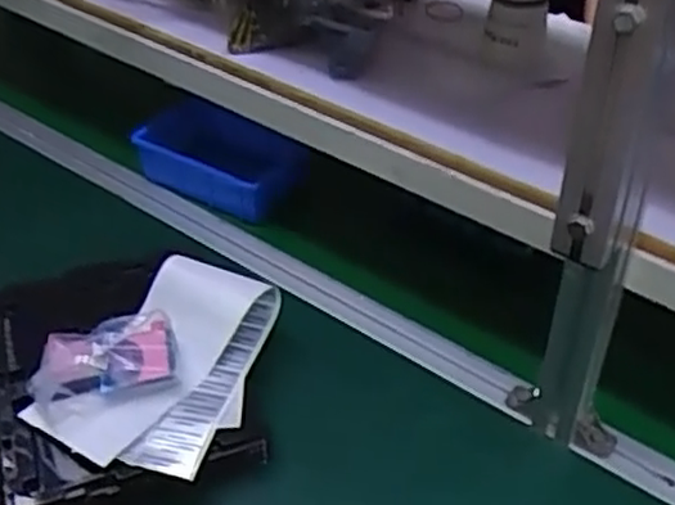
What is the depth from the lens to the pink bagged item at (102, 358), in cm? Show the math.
Edge pixels: (28, 382), (175, 344)
Actual size across the line of sight ≈ 13.6 cm
Size in the image = sqrt((175 - 28)^2 + (382 - 344)^2) = 152 px
Focal length ≈ 840 px
Depth = focal length * actual size / size in the image = 840 * 13.6 / 152 = 75.2 cm
